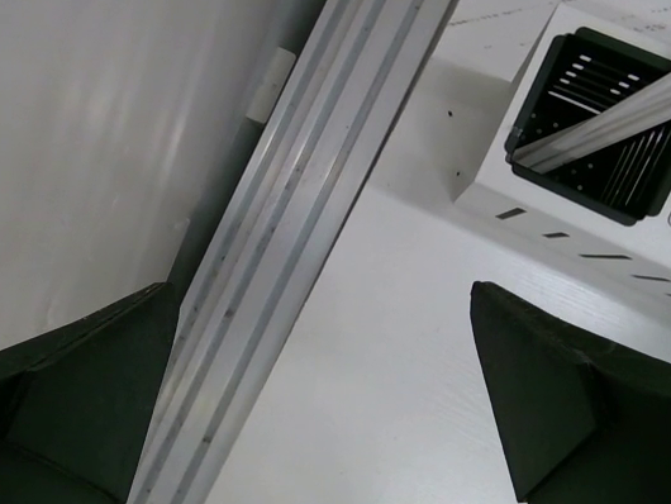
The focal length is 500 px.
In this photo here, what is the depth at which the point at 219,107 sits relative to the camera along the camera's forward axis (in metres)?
0.441

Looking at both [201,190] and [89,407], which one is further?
[201,190]

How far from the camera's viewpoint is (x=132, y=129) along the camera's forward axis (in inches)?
12.97

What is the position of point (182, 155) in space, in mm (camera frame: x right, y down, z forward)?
(-127, -81, 412)

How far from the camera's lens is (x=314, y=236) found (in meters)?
0.418

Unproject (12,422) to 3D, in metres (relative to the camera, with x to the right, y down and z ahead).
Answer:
(-0.050, 0.027, 0.078)

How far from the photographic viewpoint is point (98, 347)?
104mm

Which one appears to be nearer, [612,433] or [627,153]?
[612,433]

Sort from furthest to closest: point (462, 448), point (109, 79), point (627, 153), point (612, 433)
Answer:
point (462, 448) > point (627, 153) > point (109, 79) > point (612, 433)

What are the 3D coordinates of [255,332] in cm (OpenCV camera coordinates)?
(-6.8, 6.8, 42.4)

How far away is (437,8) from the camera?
409mm

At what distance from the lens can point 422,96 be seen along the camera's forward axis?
395 mm

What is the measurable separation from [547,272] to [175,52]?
0.318 metres

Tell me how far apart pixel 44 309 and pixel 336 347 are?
8.22 inches

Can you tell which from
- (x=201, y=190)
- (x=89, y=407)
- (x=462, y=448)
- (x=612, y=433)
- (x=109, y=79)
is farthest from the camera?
(x=201, y=190)

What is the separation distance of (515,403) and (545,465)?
0.017m

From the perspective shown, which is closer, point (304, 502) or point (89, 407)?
point (89, 407)

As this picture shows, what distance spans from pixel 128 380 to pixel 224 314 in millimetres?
317

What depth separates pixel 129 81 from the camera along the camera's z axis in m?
0.305

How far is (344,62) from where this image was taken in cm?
42.4

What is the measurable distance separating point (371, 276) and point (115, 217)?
0.645 ft

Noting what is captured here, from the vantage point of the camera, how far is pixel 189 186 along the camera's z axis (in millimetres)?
447

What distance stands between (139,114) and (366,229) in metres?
0.187
